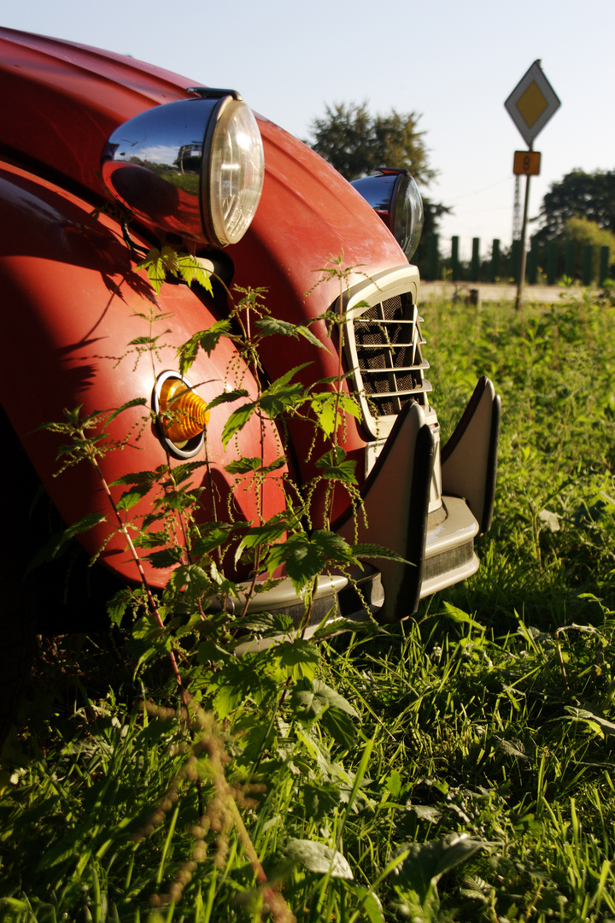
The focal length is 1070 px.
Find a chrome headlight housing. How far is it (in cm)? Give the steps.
Location: (189, 167)
Edge pixels: (102, 158), (263, 173)
Size in the image = sqrt((263 - 102)**2 + (173 - 158)**2) = 162 px
Physical size ~ 20.1 cm
Distance = focal length * physical size / size in the image = 1070 * 20.1 / 162 = 132.8 cm
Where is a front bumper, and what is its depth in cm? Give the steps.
Location: (412, 519)
Edge pixels: (255, 648), (499, 399)
Size in the image = sqrt((499 - 255)**2 + (648 - 399)**2) = 349 px
Physical size ~ 47.0 cm
Distance = focal length * physical size / size in the image = 1070 * 47.0 / 349 = 144.1 cm
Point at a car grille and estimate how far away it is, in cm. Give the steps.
Location: (387, 356)
Edge pixels: (385, 299), (389, 415)
Size in the image = sqrt((389 - 385)**2 + (415 - 299)**2) = 116 px
Physical size ~ 17.9 cm
Distance = focal length * physical size / size in the image = 1070 * 17.9 / 116 = 165.1 cm
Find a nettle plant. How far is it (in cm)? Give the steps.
Location: (201, 588)
Edge pixels: (196, 261), (275, 915)
Size in the image = sqrt((275 - 196)**2 + (915 - 261)**2) = 659 px
Physical size ~ 75.9 cm
Distance = focal length * physical size / size in the image = 1070 * 75.9 / 659 = 123.2 cm
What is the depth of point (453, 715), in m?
1.50
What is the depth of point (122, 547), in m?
1.27
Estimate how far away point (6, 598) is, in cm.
128.0
